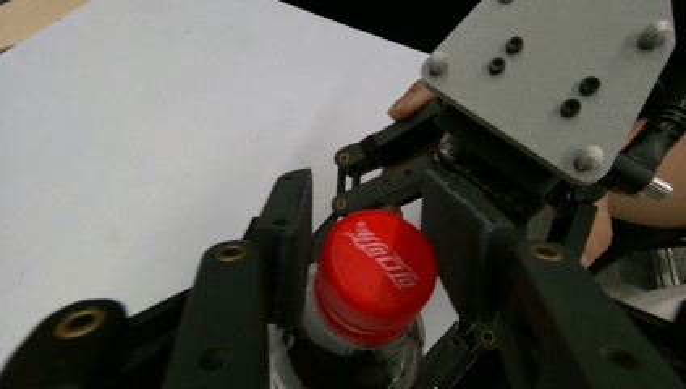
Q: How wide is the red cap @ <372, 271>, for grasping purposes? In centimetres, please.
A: 2.7
